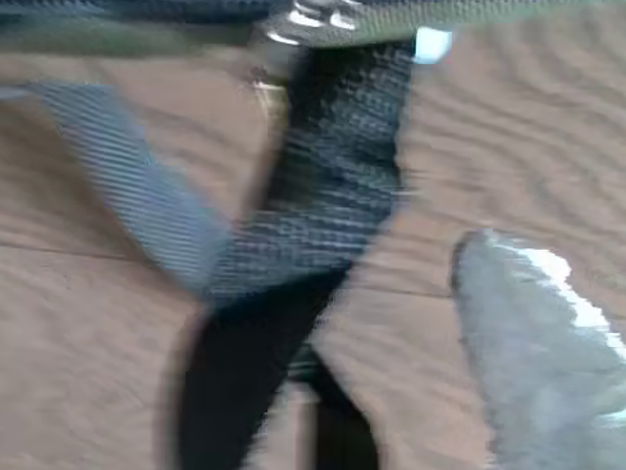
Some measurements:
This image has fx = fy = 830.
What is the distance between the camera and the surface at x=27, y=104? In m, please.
0.315 m
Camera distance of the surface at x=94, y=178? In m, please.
0.322 m
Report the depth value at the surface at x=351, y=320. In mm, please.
325 mm
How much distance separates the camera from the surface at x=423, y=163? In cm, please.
29.1 cm
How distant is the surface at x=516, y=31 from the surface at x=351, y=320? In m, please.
0.118 m
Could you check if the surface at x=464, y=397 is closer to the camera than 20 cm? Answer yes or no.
No
